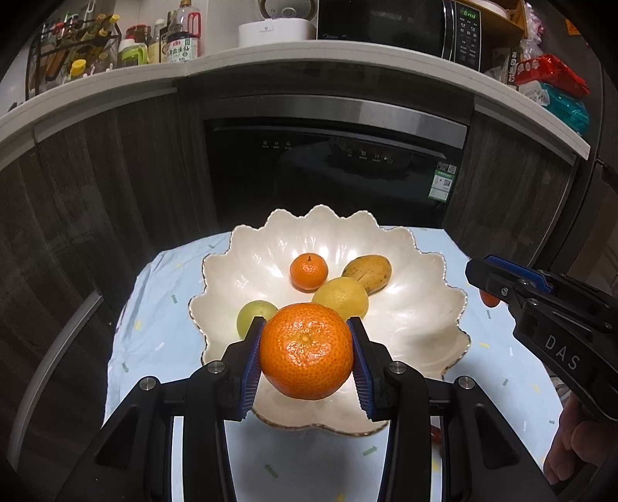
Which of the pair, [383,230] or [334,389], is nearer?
[334,389]

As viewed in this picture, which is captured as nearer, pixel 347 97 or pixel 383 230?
pixel 383 230

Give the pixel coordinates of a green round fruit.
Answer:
(252, 312)

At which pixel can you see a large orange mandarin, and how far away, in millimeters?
[306, 350], 88 millimeters

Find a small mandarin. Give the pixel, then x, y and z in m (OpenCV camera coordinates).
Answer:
(309,271), at (0.004, 0.011, 0.280)

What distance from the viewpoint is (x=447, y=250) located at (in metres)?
0.373

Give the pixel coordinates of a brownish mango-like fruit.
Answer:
(367, 273)

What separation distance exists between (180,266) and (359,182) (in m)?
0.385

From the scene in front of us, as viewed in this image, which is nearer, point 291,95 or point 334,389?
point 334,389

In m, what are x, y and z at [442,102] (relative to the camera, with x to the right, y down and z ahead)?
(0.253, -0.299, 0.312)

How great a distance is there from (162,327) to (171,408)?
0.226m

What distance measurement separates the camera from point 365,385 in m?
0.073

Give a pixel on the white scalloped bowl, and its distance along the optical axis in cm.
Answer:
(410, 309), 27.1 cm

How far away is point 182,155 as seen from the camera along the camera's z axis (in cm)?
49.8

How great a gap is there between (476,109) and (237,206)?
623 millimetres

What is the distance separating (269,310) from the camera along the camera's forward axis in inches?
8.65

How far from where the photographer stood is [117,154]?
315 millimetres

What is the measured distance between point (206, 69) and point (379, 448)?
0.686 meters

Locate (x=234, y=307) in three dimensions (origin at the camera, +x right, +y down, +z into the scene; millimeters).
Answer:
(-79, 49, 250)

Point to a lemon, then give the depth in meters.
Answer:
(341, 297), 0.228 meters

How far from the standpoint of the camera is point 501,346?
0.748 ft

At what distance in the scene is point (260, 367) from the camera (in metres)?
0.097

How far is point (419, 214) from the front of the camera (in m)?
0.482
